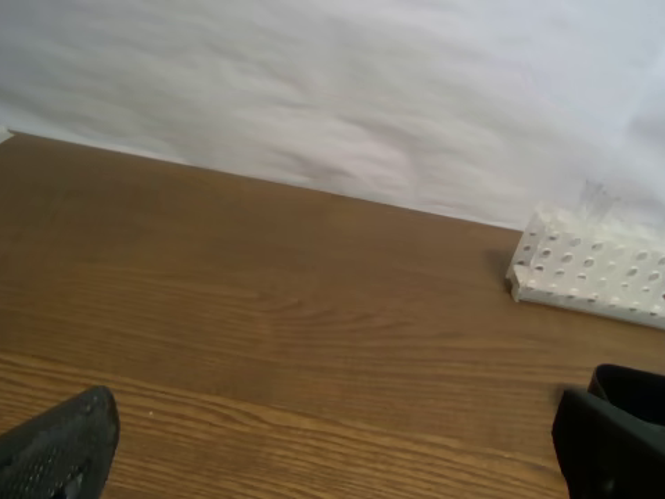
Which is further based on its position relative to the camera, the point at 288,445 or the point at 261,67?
the point at 261,67

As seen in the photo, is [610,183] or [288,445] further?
[610,183]

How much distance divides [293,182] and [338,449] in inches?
16.46

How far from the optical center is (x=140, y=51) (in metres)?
0.575

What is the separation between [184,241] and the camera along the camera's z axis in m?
0.471

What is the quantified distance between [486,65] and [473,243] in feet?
0.710

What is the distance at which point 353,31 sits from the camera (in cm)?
53.4

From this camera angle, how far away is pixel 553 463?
306 millimetres

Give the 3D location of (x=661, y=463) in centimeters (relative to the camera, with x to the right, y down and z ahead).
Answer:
(5.0, 3.2, 6.7)

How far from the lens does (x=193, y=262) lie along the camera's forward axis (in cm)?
44.1

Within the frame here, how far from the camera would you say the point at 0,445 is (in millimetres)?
70

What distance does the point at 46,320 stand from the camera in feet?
1.134

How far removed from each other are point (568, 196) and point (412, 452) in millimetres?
452

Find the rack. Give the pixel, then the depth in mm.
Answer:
(614, 270), 440 mm

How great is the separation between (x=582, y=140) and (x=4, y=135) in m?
0.788

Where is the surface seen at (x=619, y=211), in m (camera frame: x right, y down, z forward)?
(0.390, -0.052, 0.602)

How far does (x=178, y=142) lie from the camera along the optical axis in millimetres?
629

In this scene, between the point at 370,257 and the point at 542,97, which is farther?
the point at 542,97
